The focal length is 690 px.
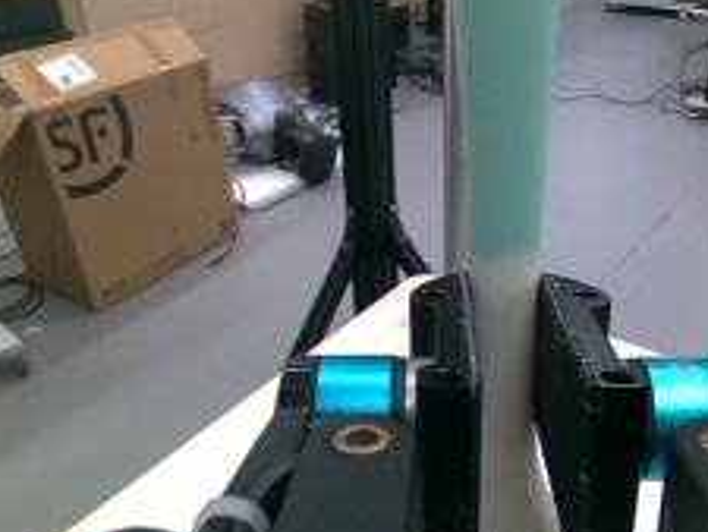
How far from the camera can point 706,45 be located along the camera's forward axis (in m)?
3.989

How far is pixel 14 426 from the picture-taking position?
147.9 centimetres

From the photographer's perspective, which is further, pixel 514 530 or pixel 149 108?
pixel 149 108

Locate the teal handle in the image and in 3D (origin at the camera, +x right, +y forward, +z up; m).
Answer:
[501,86], at (0.019, 0.085, 0.022)

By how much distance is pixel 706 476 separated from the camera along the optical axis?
0.059 metres

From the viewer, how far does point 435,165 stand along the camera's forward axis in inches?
104.76

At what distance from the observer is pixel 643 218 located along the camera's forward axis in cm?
211.3

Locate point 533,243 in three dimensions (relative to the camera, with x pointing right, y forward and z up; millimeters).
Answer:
(24, 89, 3)

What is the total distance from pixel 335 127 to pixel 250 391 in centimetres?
129.9

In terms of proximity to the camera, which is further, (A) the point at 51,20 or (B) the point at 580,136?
(B) the point at 580,136

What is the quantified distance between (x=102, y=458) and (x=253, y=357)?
0.396 metres

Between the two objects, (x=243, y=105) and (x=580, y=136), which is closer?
(x=243, y=105)

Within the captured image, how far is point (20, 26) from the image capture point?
2426 millimetres

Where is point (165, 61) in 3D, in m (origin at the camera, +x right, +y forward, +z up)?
(-0.472, 1.838, 0.518)

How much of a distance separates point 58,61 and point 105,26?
105.8 cm

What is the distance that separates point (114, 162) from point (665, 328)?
1.418 meters

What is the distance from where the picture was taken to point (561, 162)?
8.413 ft

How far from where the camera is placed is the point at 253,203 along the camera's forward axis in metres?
2.309
